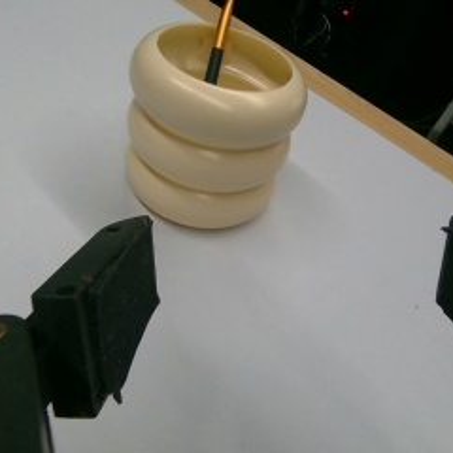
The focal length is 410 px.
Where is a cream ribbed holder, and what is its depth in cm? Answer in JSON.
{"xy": [210, 129], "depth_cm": 21.1}
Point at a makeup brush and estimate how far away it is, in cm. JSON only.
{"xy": [216, 55], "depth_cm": 25.7}
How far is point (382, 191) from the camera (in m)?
0.357
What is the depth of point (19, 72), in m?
0.336
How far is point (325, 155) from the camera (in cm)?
37.3
